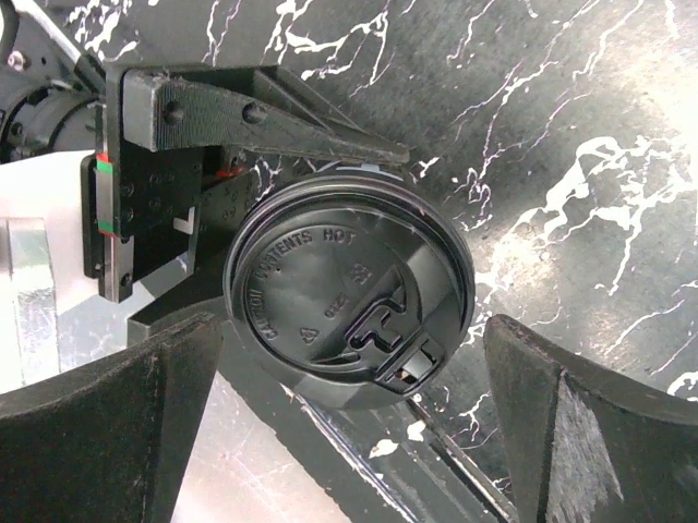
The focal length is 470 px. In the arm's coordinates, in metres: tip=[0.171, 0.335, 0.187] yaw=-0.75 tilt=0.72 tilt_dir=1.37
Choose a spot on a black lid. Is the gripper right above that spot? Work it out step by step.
Black lid: at (351, 288)
Spot straight below the gripper: (357, 315)
Gap right in the picture ~ -0.002 m
Gap up in the picture ~ 0.009 m
Picture right, in the arm's axes = (cos(yaw), sin(yaw)) = (cos(-0.75), sin(-0.75)) = (0.732, -0.682)
Picture up, in the arm's axes = (-sin(yaw), cos(yaw)) = (0.682, 0.732)
Move = gap right * picture right + gap up * picture up = -0.002 * (0.732, -0.682) + 0.009 * (0.682, 0.732) = (0.005, 0.008) m
New position = tip + move = (0.171, 0.335) + (0.005, 0.008) = (0.176, 0.343) m
Distance to move = sqrt(0.005**2 + 0.008**2) = 0.009 m
Lined up (within 0.02 m)? 0.009 < 0.02, so yes
